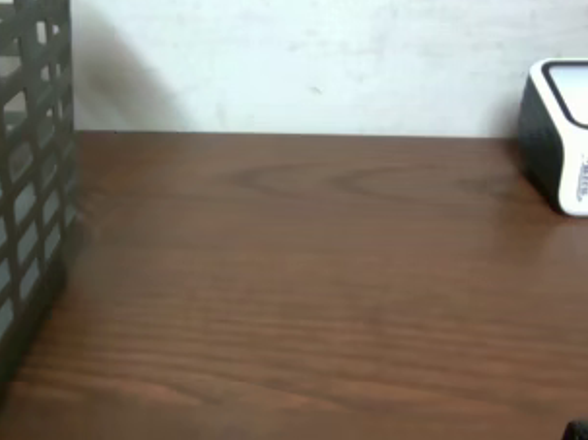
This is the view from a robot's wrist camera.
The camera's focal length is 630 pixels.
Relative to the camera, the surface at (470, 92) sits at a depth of 24 inches.
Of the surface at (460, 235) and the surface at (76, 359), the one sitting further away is the surface at (460, 235).
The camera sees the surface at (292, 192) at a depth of 20 inches.
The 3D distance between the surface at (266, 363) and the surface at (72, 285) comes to 6 inches.
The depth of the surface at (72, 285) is 16 inches.
